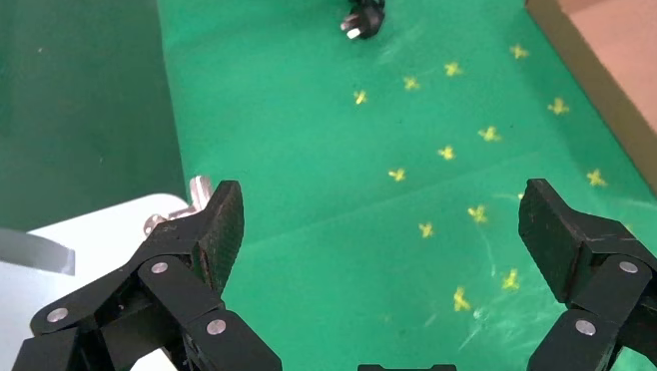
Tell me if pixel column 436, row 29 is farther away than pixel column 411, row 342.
yep

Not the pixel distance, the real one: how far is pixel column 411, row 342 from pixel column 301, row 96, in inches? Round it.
9

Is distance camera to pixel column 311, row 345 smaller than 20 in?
yep

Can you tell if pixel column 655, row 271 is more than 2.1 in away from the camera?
yep

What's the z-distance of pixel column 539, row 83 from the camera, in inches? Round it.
16

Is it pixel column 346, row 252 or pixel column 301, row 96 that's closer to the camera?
pixel column 346, row 252

